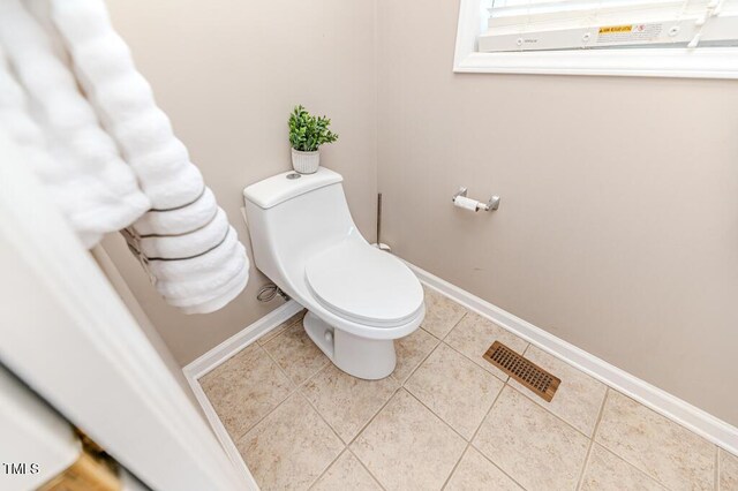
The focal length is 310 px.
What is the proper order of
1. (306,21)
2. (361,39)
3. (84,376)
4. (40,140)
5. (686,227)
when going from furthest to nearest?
(361,39)
(306,21)
(686,227)
(40,140)
(84,376)

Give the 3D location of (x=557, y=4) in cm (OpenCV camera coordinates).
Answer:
(60, -77, 99)

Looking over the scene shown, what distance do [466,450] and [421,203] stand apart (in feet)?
3.49

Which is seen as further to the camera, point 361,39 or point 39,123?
point 361,39

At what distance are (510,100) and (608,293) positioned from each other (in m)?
0.80

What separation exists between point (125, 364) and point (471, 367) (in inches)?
52.8

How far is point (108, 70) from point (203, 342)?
123 centimetres

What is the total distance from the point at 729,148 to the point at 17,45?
136 cm

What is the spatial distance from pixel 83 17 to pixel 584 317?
5.09 ft

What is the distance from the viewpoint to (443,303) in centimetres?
166

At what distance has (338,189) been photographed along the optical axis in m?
1.32

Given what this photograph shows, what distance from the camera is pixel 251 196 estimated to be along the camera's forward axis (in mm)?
1146

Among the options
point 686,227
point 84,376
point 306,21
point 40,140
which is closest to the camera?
point 84,376

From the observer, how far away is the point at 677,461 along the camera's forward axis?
1.04 m

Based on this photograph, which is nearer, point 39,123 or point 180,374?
point 39,123

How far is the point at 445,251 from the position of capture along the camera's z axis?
1608 millimetres

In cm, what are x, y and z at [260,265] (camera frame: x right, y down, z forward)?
(-46, 8, 131)

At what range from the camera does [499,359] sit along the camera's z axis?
1.37m

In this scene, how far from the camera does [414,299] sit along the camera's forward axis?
1.09 m

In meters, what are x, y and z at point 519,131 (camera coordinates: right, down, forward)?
(0.56, -0.42, 1.16)

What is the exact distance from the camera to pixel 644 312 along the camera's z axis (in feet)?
3.61

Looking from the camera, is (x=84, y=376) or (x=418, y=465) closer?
(x=84, y=376)

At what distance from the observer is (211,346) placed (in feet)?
4.33
